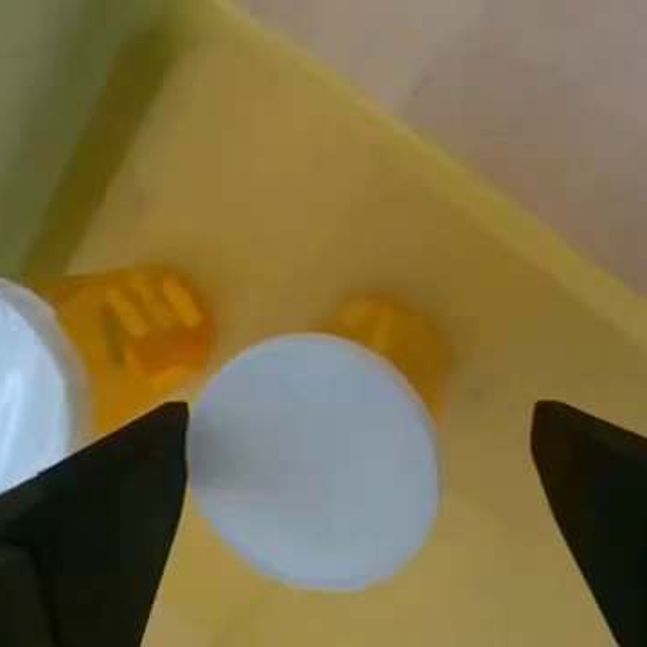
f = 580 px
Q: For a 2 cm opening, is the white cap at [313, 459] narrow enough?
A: No
